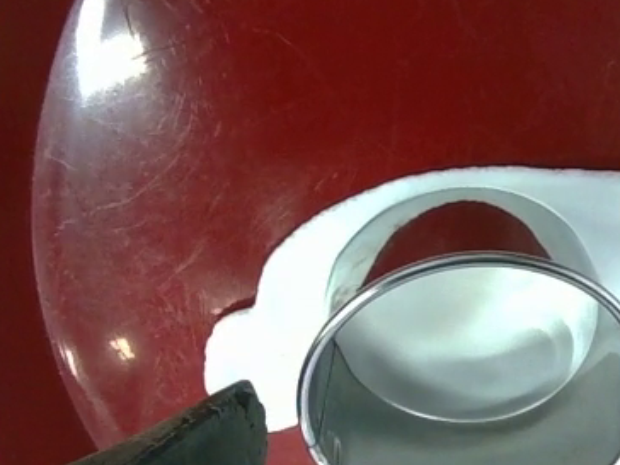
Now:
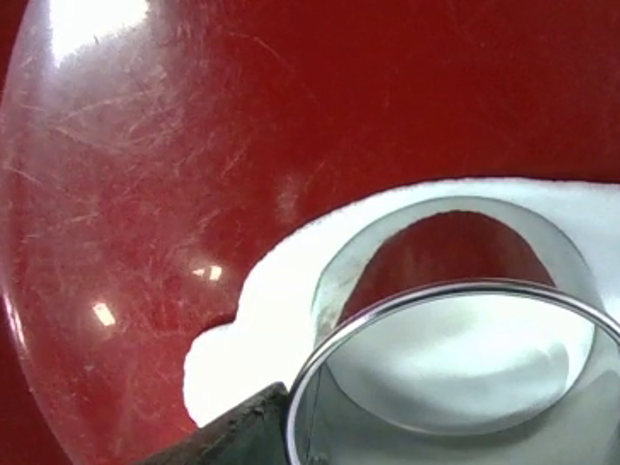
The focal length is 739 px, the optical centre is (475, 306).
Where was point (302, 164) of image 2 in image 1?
[317, 153]
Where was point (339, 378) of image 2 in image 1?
[350, 360]
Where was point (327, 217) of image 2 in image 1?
[342, 204]
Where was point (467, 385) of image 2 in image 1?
[473, 369]
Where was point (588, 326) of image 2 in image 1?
[590, 304]
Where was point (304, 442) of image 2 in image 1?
[316, 421]
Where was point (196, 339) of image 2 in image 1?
[217, 324]
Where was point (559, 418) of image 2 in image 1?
[564, 403]
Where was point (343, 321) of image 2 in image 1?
[353, 295]
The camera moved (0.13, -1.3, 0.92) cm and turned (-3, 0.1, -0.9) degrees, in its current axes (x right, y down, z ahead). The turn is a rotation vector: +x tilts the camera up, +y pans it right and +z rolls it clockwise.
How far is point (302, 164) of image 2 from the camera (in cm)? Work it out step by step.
Match in image 1: (317, 153)
Lens distortion: small
Without the rotation = (317, 153) rotated by (3, -0.1, 0.9) degrees = (316, 110)
Disparity in y = 110 - 164 = -54 px
Pixels from centre = 110 - 306 = -196 px
Depth = (focal length * move down - pixels from centre * move ahead) / disparity = (739 * (-1.3) - (-196) * 0.92) / (-54) = (-960.7 - (-180.32)) / (-54) = -780.38 / (-54) = 14.5 cm
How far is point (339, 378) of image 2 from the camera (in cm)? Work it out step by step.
Match in image 1: (350, 360)
Lens distortion: small
Without the rotation = (350, 360) rotated by (3, -0.1, 0.9) degrees = (348, 319)
Disparity in y = 319 - 378 = -59 px
Pixels from centre = 319 - 306 = 13 px
Depth = (focal length * move down - pixels from centre * move ahead) / disparity = (739 * (-1.3) - 13 * 0.92) / (-59) = (-960.7 - 11.96) / (-59) = -972.66 / (-59) = 16.5 cm
